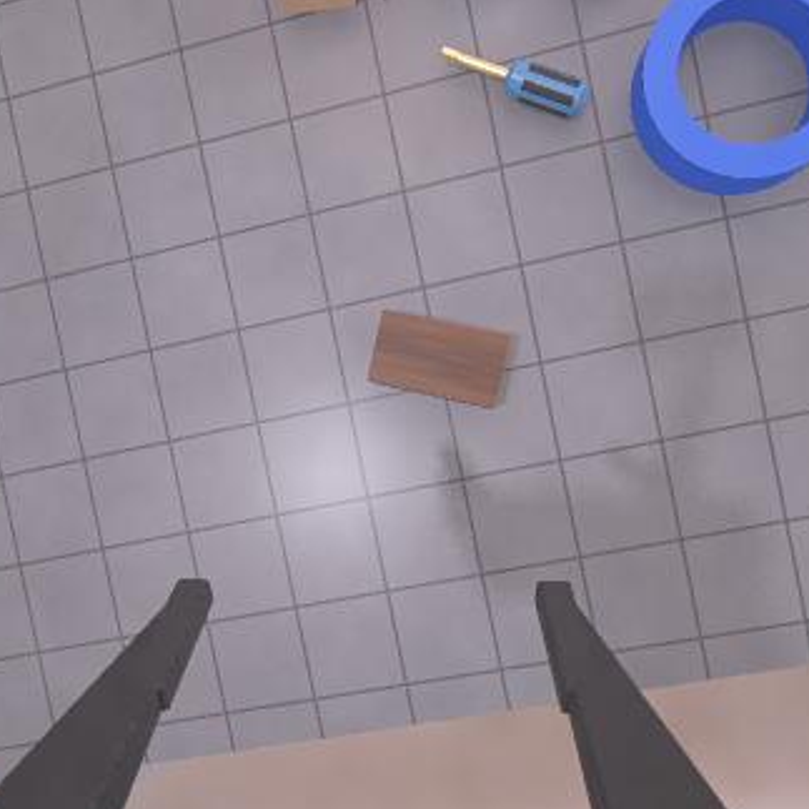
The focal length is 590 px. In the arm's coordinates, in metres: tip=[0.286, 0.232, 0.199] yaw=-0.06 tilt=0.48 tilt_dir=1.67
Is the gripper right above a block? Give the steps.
Block: pixel (439, 359)
Where the gripper would land: (428, 486)
Gap right in the picture ~ 0.008 m
Gap up in the picture ~ 0.072 m
Picture right, in the arm's axes = (cos(yaw), sin(yaw)) = (cos(-0.06), sin(-0.06)) = (0.998, -0.060)
Picture up, in the arm's axes = (-sin(yaw), cos(yaw)) = (0.060, 0.998)
Move = gap right * picture right + gap up * picture up = 0.008 * (0.998, -0.060) + 0.072 * (0.060, 0.998) = (0.012, 0.071) m
Target = tip + move = (0.286, 0.232) + (0.012, 0.071) = (0.298, 0.303) m
Length of the move = sqrt(0.012**2 + 0.071**2) = 0.072 m
Lined up (within 0.02 m)? 0.072 >= 0.02, so no
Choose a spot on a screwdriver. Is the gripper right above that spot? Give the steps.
Screwdriver: pixel (529, 83)
Where the gripper would land: (428, 486)
Gap right in the picture ~ 0.055 m
Gap up in the picture ~ 0.216 m
Picture right, in the arm's axes = (cos(yaw), sin(yaw)) = (cos(-0.06), sin(-0.06)) = (0.998, -0.060)
Picture up, in the arm's axes = (-sin(yaw), cos(yaw)) = (0.060, 0.998)
Move = gap right * picture right + gap up * picture up = 0.055 * (0.998, -0.060) + 0.216 * (0.060, 0.998) = (0.068, 0.212) m
Target = tip + move = (0.286, 0.232) + (0.068, 0.212) = (0.354, 0.444) m
Length of the move = sqrt(0.068**2 + 0.212**2) = 0.223 m
Lined up (within 0.02 m)? 0.223 >= 0.02, so no
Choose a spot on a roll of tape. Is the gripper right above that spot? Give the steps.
Roll of tape: pixel (785, 11)
Where the gripper would land: (428, 486)
Gap right in the picture ~ 0.184 m
Gap up in the picture ~ 0.248 m
Picture right, in the arm's axes = (cos(yaw), sin(yaw)) = (cos(-0.06), sin(-0.06)) = (0.998, -0.060)
Picture up, in the arm's axes = (-sin(yaw), cos(yaw)) = (0.060, 0.998)
Move = gap right * picture right + gap up * picture up = 0.184 * (0.998, -0.060) + 0.248 * (0.060, 0.998) = (0.199, 0.236) m
Target = tip + move = (0.286, 0.232) + (0.199, 0.236) = (0.485, 0.468) m
Length of the move = sqrt(0.199**2 + 0.236**2) = 0.309 m
Lined up (within 0.02 m)? 0.309 >= 0.02, so no
